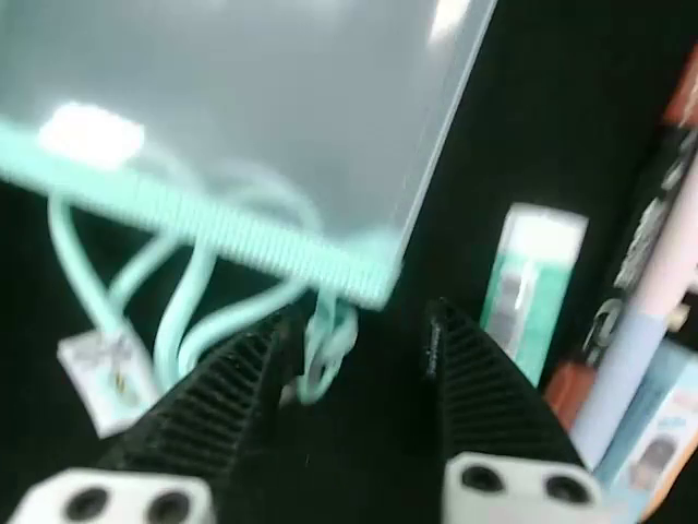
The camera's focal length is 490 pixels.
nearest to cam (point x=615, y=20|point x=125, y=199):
Point x=125, y=199.
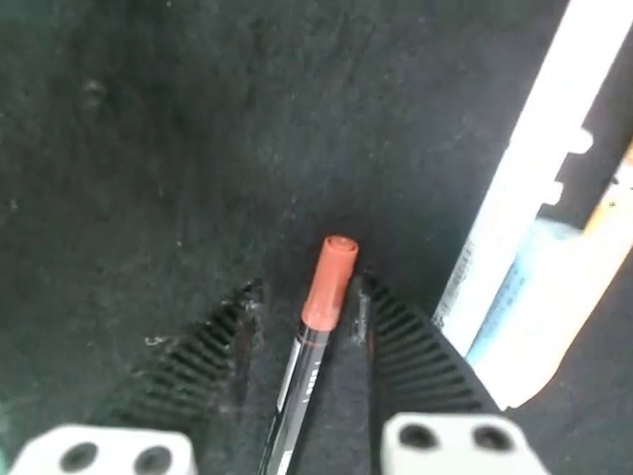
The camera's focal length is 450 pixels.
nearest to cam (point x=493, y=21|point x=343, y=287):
Point x=493, y=21.
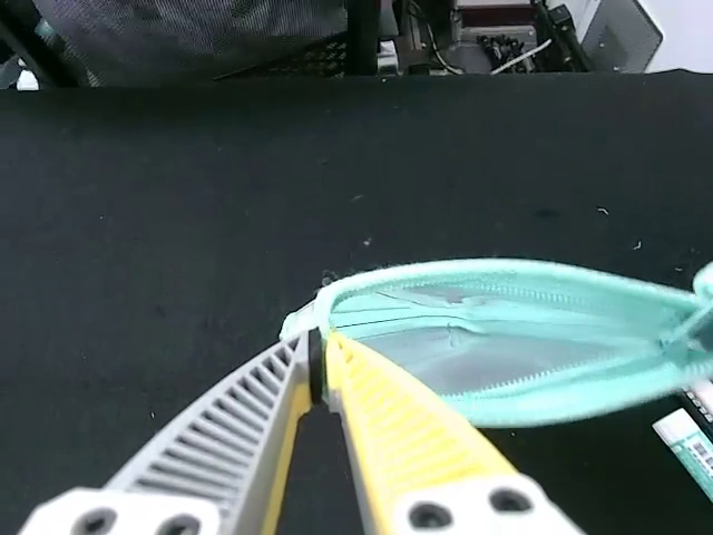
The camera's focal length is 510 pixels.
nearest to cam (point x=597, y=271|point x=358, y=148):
Point x=597, y=271.
